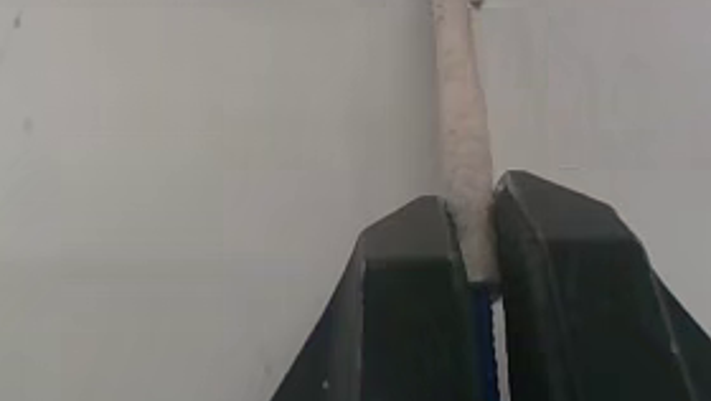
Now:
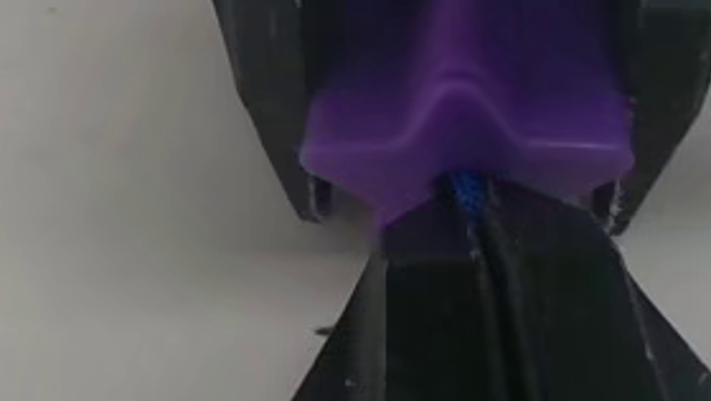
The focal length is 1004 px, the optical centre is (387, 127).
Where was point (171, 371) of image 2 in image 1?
out of view
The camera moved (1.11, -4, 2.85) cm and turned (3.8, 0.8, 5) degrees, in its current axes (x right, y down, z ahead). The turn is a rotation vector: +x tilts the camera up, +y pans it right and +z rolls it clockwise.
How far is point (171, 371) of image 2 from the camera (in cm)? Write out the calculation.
Match in image 1: out of view, so can't triangulate
Depth by eye ~ 10.4 cm
